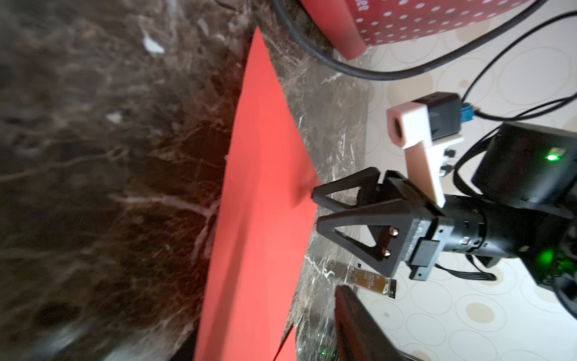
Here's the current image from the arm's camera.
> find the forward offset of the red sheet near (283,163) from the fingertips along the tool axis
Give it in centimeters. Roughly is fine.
10 cm
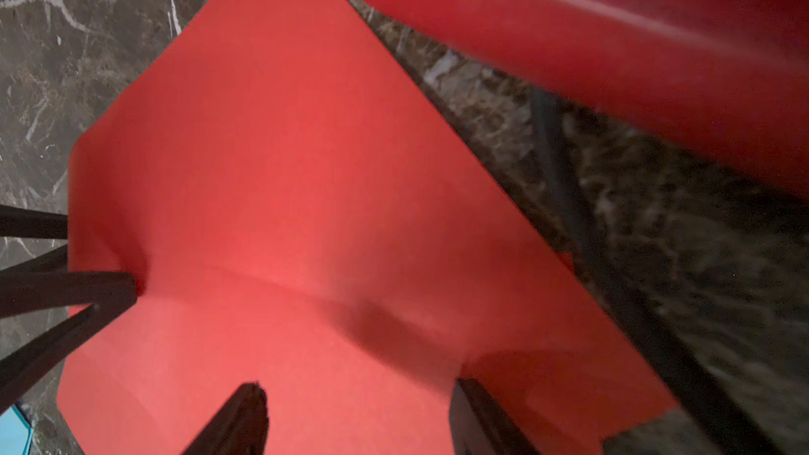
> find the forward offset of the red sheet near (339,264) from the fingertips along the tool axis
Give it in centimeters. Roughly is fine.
3 cm
